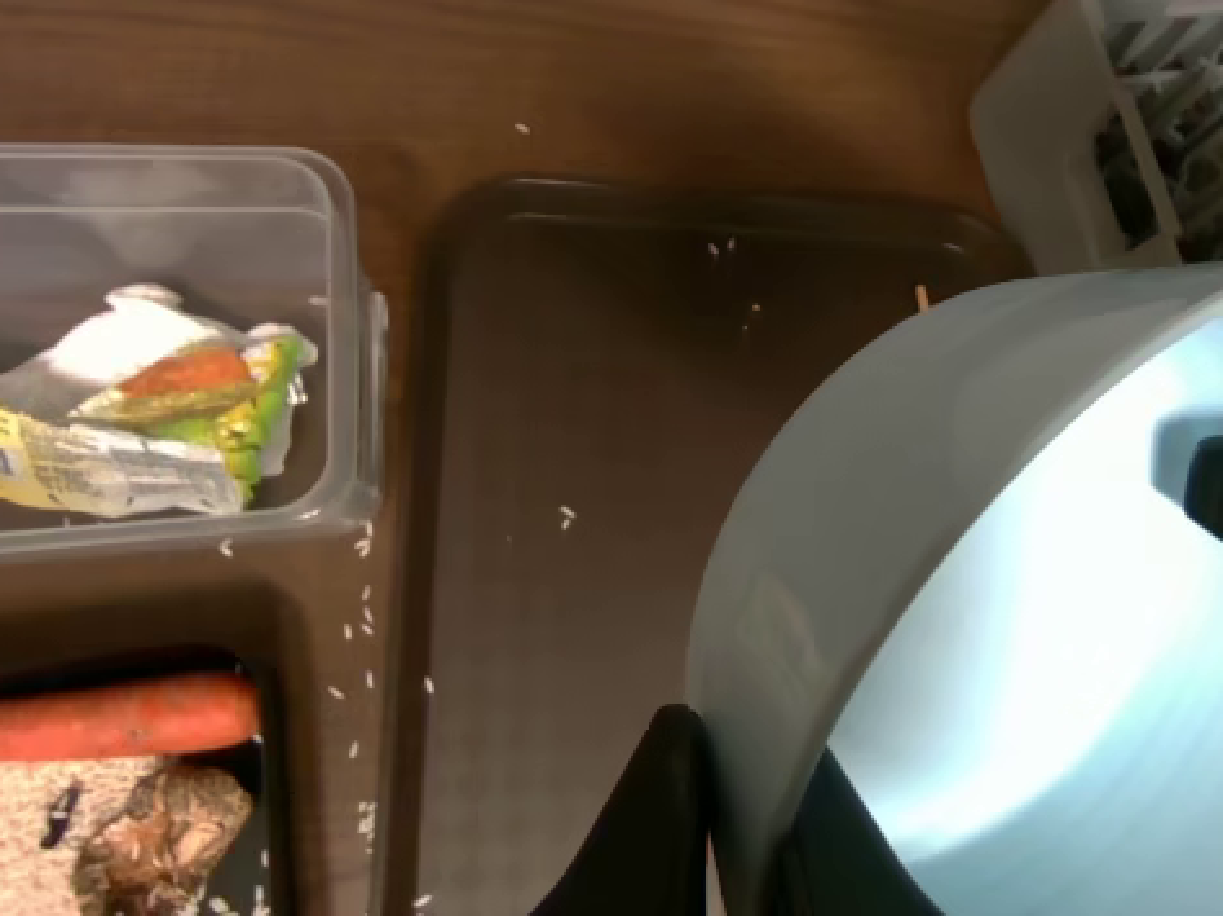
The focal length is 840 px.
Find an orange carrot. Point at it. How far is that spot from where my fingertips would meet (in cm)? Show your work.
Where the fingertips would meet: pixel (729, 748), depth ≈ 9.5 cm
Orange carrot: pixel (182, 712), depth ≈ 30.6 cm
Forward = object depth − fingertip depth = 30.6 − 9.5 = 21.1 cm
Right of the fingertips ≈ -20.3 cm
Down from the fingertips ≈ 6.3 cm
Total distance = √(forward² + right² + down²) = √(21.1² + (-20.3)² + 6.3²) = 29.9 cm
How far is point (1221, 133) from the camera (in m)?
0.456
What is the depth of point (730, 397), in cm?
39.5
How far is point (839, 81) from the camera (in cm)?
44.7
